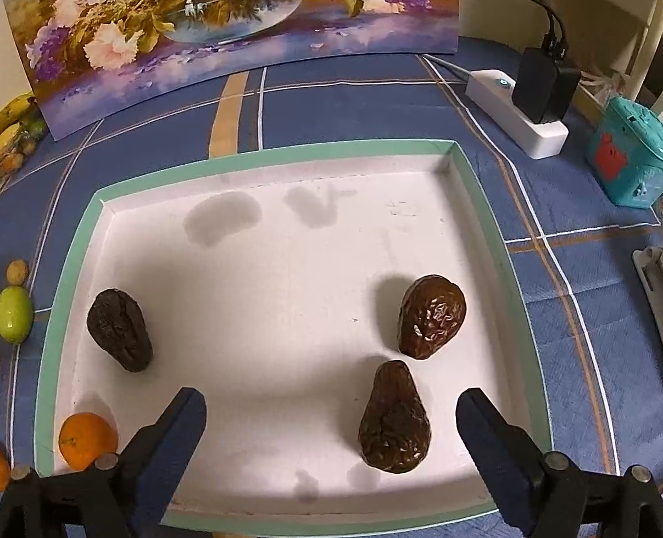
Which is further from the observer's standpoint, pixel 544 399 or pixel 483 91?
pixel 483 91

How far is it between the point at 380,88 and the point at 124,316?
1.030ft

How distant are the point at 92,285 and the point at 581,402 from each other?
353 millimetres

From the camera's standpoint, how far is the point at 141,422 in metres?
0.163

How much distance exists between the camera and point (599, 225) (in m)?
0.217

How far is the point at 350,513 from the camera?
5.37 inches

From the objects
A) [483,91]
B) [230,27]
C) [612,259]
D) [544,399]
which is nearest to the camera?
[544,399]

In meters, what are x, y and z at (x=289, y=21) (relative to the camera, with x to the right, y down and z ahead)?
(-0.049, -0.300, 0.323)

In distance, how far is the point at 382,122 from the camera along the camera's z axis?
11.06 inches

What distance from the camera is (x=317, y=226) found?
225 millimetres

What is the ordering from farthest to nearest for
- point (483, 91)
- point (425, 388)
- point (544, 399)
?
point (483, 91)
point (425, 388)
point (544, 399)

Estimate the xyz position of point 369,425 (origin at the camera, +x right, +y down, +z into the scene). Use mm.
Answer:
(17, 71, 140)

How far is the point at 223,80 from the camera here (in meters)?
0.356

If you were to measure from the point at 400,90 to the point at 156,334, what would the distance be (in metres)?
0.319

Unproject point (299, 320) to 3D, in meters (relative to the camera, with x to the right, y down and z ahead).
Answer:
(-0.019, 0.029, 0.191)

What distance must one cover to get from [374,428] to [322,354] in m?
0.056

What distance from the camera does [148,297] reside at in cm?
20.6

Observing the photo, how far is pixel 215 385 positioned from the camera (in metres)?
0.174

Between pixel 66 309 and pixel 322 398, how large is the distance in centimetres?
19.3

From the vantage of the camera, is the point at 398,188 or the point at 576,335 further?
the point at 398,188

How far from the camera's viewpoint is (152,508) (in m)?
0.057

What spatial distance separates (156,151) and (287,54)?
203 mm

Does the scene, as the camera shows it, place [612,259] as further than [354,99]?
No
